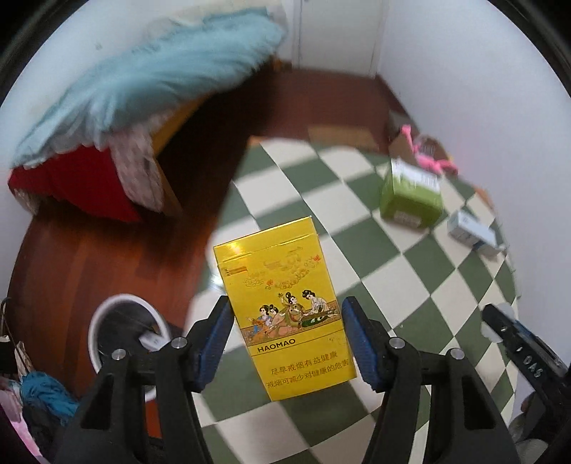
Would pulling the green box at pixel (411, 198) to the right bring it closer to the centre of the photo?
a: no
b: yes
-> a: no
If you stood in front of the camera looking at it, would the checkered cloth at pixel (429, 286) be on your left?
a: yes
b: no
-> a: yes
To reach the green box at pixel (411, 198) from the image centre, should the gripper move towards or away from the image's left edge?
a: towards
b: away from
-> b: away from
